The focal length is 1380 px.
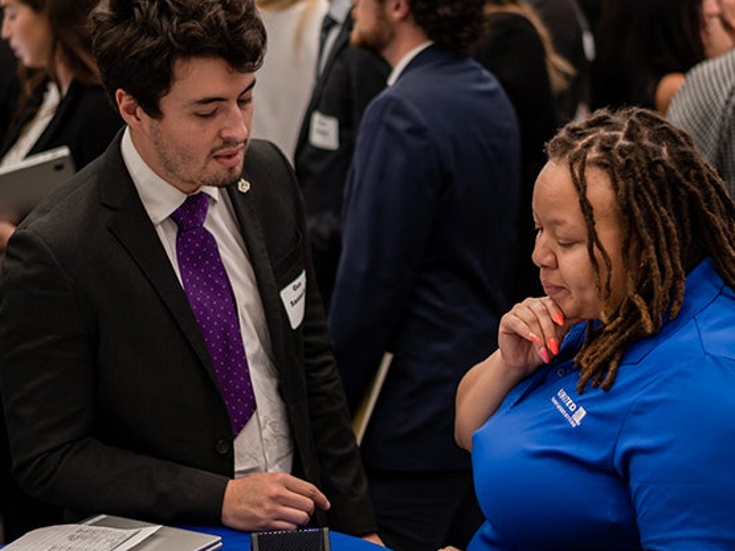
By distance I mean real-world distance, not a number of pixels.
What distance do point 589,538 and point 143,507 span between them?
2.45 feet

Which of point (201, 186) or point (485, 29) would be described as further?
point (485, 29)

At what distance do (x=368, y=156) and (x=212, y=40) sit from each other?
0.92m

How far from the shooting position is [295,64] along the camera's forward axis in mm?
4299

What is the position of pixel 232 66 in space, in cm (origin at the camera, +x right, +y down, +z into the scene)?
(-21, -33, 220)

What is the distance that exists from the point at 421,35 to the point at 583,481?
1591 millimetres

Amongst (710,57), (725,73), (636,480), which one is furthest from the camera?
(710,57)

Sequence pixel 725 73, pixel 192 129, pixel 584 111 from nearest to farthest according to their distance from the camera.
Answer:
1. pixel 192 129
2. pixel 725 73
3. pixel 584 111

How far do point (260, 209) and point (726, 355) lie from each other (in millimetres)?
963

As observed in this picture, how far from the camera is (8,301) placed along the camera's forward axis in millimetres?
2191

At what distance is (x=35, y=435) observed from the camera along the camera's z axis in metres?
2.21

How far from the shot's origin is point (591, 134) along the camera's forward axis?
194 cm

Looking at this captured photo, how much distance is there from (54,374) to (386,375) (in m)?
1.06

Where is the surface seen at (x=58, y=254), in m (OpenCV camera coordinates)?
(-0.48, -0.03, 2.17)

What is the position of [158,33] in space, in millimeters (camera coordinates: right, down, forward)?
(-323, -373, 2140)

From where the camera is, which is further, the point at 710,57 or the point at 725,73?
the point at 710,57

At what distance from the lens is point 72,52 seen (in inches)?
134

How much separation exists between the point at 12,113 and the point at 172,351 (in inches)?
75.3

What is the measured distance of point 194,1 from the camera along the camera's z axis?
2138mm

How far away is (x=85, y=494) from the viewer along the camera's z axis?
7.24ft

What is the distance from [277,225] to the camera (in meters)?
2.47

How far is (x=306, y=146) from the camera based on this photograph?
12.6 ft

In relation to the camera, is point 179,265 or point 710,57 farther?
point 710,57
